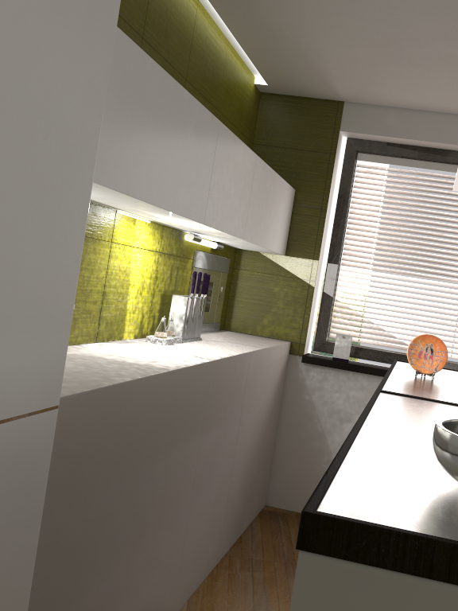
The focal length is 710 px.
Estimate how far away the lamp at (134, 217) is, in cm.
302.0
